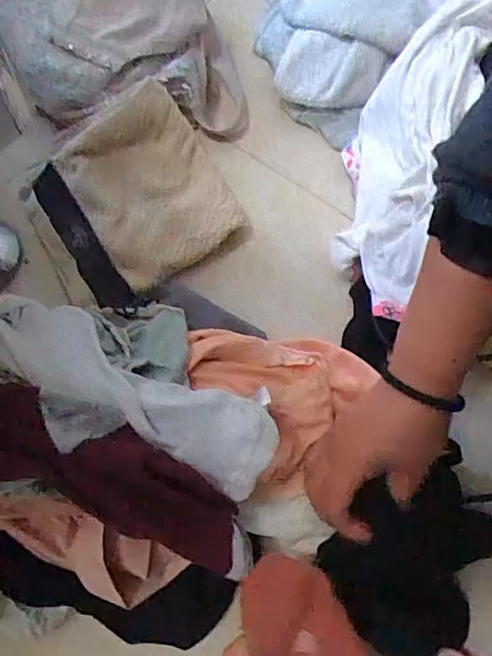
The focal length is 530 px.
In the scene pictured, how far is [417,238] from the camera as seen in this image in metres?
0.402

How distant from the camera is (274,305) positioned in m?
0.456

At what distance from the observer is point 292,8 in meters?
0.510

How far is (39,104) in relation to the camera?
0.471 metres

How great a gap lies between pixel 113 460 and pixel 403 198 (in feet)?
0.930

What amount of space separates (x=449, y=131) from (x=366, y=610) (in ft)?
1.161

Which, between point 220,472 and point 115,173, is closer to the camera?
point 220,472

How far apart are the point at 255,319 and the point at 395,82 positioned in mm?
236

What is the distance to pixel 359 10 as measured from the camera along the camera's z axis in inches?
19.28

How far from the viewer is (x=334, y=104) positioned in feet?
1.642

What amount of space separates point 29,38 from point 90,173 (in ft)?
0.401

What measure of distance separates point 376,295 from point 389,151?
120mm

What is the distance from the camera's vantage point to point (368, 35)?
482 mm

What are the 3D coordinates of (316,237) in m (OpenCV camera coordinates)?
(0.065, -0.083, 0.481)

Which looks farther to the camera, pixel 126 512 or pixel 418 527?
pixel 418 527

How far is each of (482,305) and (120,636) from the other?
1.045 ft

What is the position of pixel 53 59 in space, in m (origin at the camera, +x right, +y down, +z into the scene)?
(-0.166, -0.232, 0.455)

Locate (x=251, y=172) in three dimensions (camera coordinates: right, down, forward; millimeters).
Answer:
(6, -147, 497)

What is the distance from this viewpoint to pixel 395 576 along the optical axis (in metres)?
0.362

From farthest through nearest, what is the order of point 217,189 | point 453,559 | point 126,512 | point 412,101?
1. point 217,189
2. point 412,101
3. point 453,559
4. point 126,512

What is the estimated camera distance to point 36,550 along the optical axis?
318mm

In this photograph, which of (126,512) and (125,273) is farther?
(125,273)

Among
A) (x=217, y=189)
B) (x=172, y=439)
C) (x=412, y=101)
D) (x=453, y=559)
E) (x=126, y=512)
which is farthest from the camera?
(x=217, y=189)
